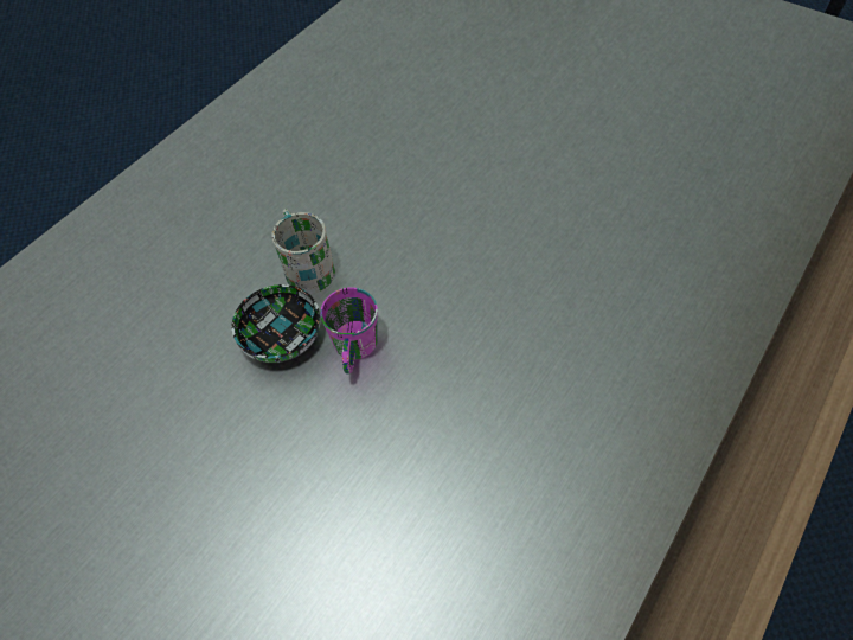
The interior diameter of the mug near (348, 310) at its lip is 7 centimeters.
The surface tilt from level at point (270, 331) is 0°.
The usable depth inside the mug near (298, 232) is 9 centimeters.
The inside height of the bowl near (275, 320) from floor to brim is 4 centimeters.
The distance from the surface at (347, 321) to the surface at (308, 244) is 15 centimeters.
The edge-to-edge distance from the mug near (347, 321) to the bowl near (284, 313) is 1 centimeter.
